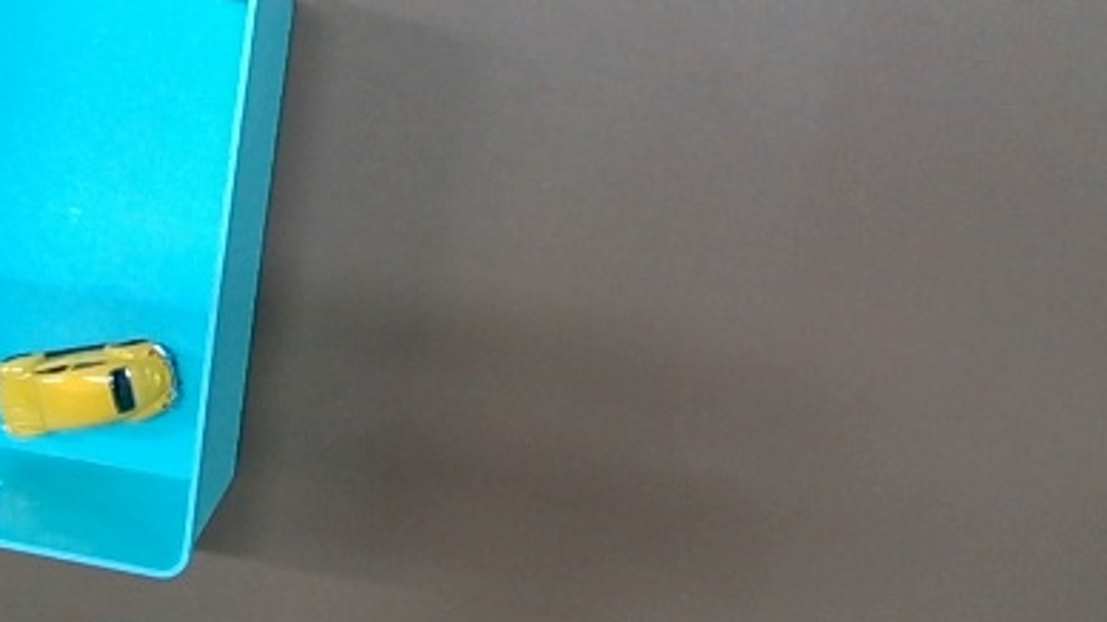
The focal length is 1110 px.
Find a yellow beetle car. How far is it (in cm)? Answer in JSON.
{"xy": [109, 383], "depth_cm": 62.2}
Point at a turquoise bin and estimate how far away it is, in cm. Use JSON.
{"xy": [12, 121], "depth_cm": 63.9}
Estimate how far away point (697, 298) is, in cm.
64.1
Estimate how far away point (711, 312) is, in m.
0.642
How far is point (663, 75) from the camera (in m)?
0.622
